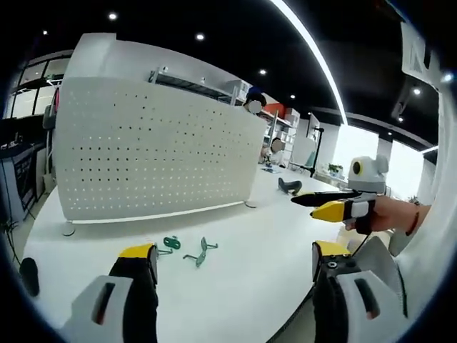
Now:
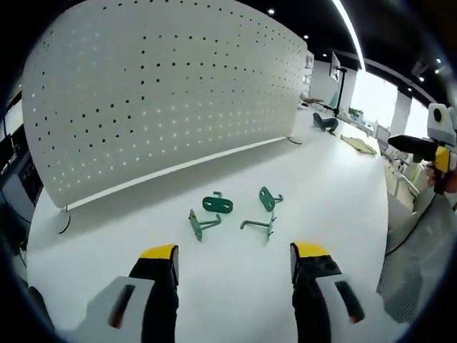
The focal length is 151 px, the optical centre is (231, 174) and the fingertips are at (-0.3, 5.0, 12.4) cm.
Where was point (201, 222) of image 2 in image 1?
[160, 250]
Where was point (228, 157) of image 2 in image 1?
[189, 215]
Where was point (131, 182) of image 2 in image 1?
[120, 219]
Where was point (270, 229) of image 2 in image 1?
[198, 261]
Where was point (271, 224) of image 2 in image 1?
[201, 259]
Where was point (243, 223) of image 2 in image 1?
[185, 255]
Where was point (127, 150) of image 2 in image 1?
[121, 190]
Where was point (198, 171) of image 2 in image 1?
[166, 221]
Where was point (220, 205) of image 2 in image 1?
[173, 243]
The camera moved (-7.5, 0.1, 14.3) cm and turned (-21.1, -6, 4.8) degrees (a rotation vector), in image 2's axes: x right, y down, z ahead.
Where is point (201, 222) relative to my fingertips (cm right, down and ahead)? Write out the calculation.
In image 1: (160, 250)
Lens distortion: too large to triangulate
Depth ≈ 19.5 cm
Right of the camera ≈ -4.1 cm
Down from the camera ≈ 6.4 cm
Offset = (right, down, depth) − fingertips = (-4.1, 6.4, 19.5) − (-0.3, 5.0, 12.4) = (-3.8, 1.4, 7.1) cm
Between the fingers? no
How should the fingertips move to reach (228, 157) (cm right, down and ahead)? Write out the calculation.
In image 1: (189, 215)
Lens distortion: too large to triangulate
Depth ≈ 35.4 cm
Right of the camera ≈ -0.9 cm
Down from the camera ≈ -4.1 cm
Offset = (right, down, depth) − fingertips = (-0.9, -4.1, 35.4) − (-0.3, 5.0, 12.4) = (-0.6, -9.1, 23.0) cm
Between the fingers? no
